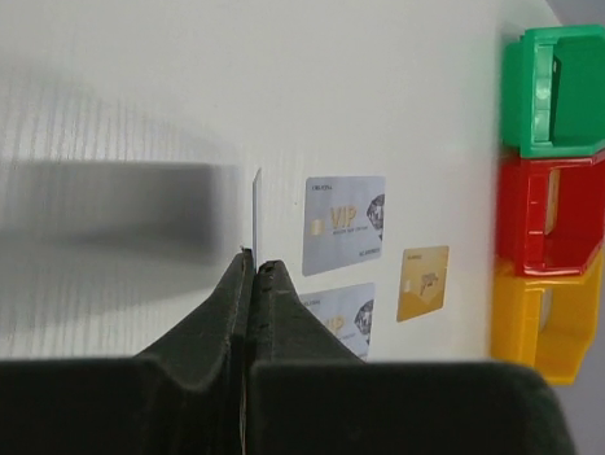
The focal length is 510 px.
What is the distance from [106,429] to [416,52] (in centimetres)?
35.7

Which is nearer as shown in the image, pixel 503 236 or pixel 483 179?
pixel 483 179

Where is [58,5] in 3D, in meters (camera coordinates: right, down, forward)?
(-0.077, -0.070, 0.154)

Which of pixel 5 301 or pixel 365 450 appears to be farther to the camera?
pixel 5 301

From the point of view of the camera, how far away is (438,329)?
43.9 centimetres

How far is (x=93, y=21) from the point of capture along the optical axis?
0.537ft

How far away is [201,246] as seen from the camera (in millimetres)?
214

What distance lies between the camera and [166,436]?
0.045m

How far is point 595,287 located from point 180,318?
59.1 cm

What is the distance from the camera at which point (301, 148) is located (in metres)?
0.260

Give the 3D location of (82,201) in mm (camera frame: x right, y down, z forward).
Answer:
(-75, -9, 169)

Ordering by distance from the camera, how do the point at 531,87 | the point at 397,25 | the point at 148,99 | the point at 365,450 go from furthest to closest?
the point at 531,87
the point at 397,25
the point at 148,99
the point at 365,450

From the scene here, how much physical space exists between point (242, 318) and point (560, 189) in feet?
2.087

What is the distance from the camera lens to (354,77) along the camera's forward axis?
291 millimetres

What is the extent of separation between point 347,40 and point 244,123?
3.81 inches

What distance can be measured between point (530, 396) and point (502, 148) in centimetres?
53.3

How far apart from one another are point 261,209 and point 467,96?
269 mm

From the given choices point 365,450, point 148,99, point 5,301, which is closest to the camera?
point 365,450

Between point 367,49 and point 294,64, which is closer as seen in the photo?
point 294,64

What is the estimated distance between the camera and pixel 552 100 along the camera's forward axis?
1.912 feet

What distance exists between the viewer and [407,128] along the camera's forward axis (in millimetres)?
351

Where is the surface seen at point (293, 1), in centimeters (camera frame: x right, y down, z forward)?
(-0.5, -11.0, 24.2)

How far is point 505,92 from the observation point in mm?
502
